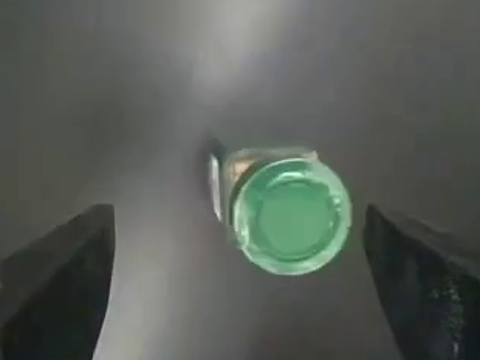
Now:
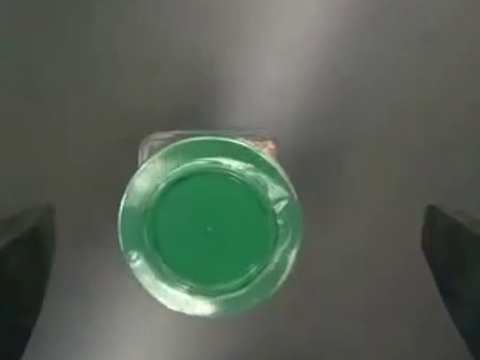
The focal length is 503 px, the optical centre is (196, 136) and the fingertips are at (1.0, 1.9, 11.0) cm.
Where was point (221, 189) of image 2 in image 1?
[300, 195]
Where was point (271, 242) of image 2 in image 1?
[330, 229]
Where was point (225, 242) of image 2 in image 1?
[303, 230]
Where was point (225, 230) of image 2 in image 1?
[303, 222]
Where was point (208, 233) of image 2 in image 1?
[292, 224]
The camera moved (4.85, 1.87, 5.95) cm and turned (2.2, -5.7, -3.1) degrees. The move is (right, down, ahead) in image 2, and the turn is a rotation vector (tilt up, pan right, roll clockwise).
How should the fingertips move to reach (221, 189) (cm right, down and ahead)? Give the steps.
In image 1: (300, 195)
Lens distortion: small
With the camera's turn undone = (300, 195) rotated by (-2.2, 5.7, 3.1) degrees = (350, 224)
Shift in x = 350 - 221 = 129 px
Pixels from centre = 350 - 196 = 154 px
Depth = (focal length * move right - pixels from centre * move ahead) / shift = (503 * 4.85 - 154 * 5.95) / 129 = (2439.55 - 916.3) / 129 = 1523.25 / 129 = 11.8 cm
Right of the camera = (x - centre x) * depth / focal length = (221 - 196) * 11.8 / 503 = 0.6 cm
Down from the camera = (y - centre y) * depth / focal length = (189 - 136) * 11.8 / 503 = 1.2 cm
Offset = (right, down, depth) - fingertips = (0.6, 1.2, 11.8) - (1.0, 1.9, 11.0) = (-0.4, -0.7, 0.8) cm
Between the fingers? maybe
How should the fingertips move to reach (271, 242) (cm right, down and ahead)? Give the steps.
In image 1: (330, 229)
Lens distortion: small
With the camera's turn undone = (330, 229) rotated by (-2.2, 5.7, 3.1) degrees = (381, 261)
Shift in x = 381 - 271 = 110 px
Pixels from centre = 381 - 196 = 185 px
Depth = (focal length * move right - pixels from centre * move ahead) / shift = (503 * 4.85 - 185 * 5.95) / 110 = (2439.55 - 1100.75) / 110 = 1338.8 / 110 = 12.2 cm
Right of the camera = (x - centre x) * depth / focal length = (271 - 196) * 12.2 / 503 = 1.8 cm
Down from the camera = (y - centre y) * depth / focal length = (242 - 136) * 12.2 / 503 = 2.6 cm
Offset = (right, down, depth) - fingertips = (1.8, 2.6, 12.2) - (1.0, 1.9, 11.0) = (0.8, 0.7, 1.2) cm
Between the fingers? maybe
